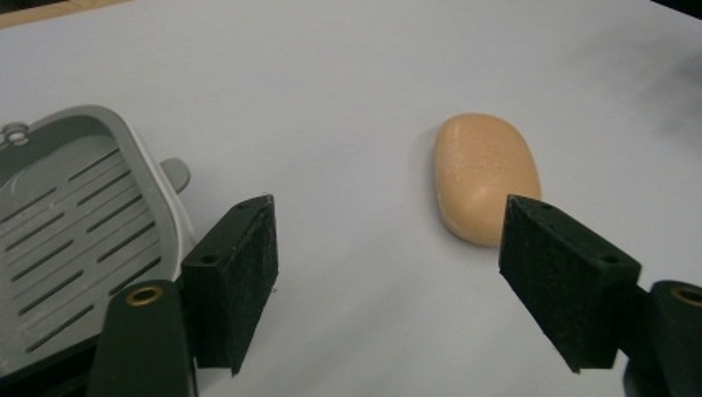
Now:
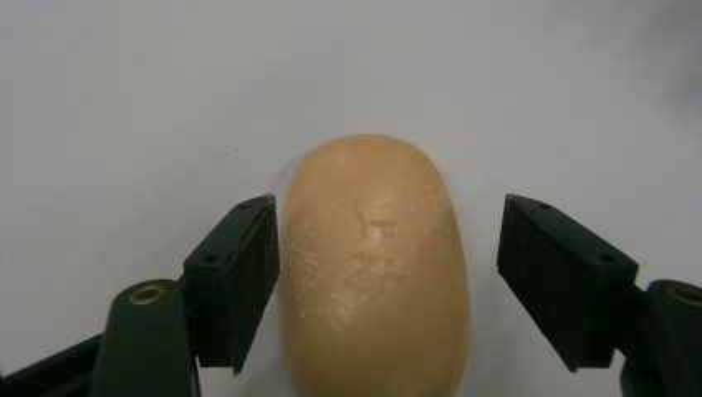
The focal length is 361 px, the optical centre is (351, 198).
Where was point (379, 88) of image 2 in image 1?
[478, 101]
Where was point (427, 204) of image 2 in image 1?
[518, 143]
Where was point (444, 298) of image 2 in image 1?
[529, 183]
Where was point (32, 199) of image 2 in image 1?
[279, 126]
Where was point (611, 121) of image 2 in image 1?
[622, 136]
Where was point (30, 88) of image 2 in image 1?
[271, 74]
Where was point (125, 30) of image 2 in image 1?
[322, 52]
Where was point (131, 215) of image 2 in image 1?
[336, 141]
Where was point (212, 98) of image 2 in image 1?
[378, 92]
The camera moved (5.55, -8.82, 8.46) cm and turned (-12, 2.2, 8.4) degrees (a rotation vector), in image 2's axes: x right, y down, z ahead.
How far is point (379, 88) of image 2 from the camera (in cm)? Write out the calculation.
Same point in image 1: (478, 101)
Lens distortion: small
Corrected for the turn = (478, 101) rotated by (12, -2.2, -8.4) degrees = (451, -3)
Disparity in y = -3 - 88 = -91 px
Pixels from centre = -3 - 198 = -201 px
Depth = (focal length × move down - pixels from centre × move ahead) / disparity = (361 × (-8.82) - (-201) × 8.46) / (-91) = (-3184.02 - (-1700.46)) / (-91) = -1483.56 / (-91) = 16.3 cm
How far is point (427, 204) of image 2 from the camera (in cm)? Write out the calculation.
Same point in image 1: (518, 143)
Lens distortion: small
Corrected for the turn = (518, 143) rotated by (12, -2.2, -8.4) degrees = (495, 39)
Disparity in y = 39 - 204 = -165 px
Pixels from centre = 39 - 198 = -159 px
Depth = (focal length × move down - pixels from centre × move ahead) / disparity = (361 × (-8.82) - (-159) × 8.46) / (-165) = (-3184.02 - (-1345.14)) / (-165) = -1838.88 / (-165) = 11.1 cm
